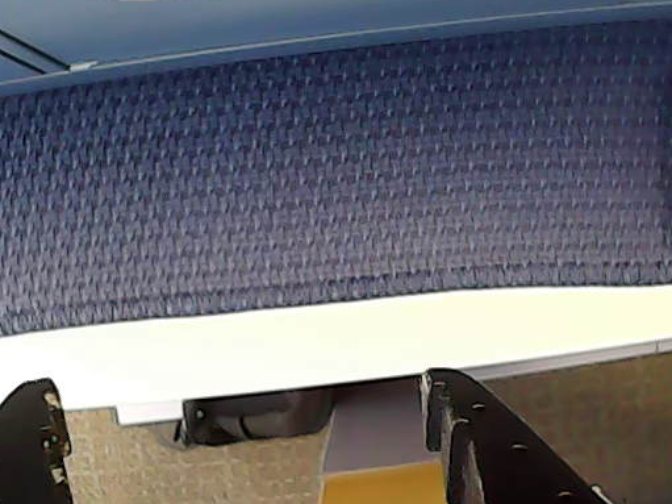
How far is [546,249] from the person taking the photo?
34.1 centimetres

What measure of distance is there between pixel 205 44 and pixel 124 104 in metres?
0.045

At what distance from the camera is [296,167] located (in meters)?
0.344

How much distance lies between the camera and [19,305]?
360 mm

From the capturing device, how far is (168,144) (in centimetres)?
34.7

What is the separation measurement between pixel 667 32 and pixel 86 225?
9.72 inches

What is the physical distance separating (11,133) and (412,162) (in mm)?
166

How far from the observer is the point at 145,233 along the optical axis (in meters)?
0.352

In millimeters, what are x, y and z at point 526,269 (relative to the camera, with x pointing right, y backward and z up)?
(76, -342, -7)

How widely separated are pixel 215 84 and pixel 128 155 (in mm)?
46

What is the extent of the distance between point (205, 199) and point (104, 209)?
43mm

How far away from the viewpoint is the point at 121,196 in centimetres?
35.1

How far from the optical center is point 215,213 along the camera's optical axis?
349 mm

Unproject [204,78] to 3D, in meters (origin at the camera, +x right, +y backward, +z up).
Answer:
(-0.053, -0.343, 0.070)

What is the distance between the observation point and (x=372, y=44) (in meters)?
0.339

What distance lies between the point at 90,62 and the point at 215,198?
2.89 inches

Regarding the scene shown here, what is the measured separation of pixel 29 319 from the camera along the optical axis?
14.22 inches

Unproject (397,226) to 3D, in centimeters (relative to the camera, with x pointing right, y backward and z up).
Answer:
(2.5, -34.4, 1.0)
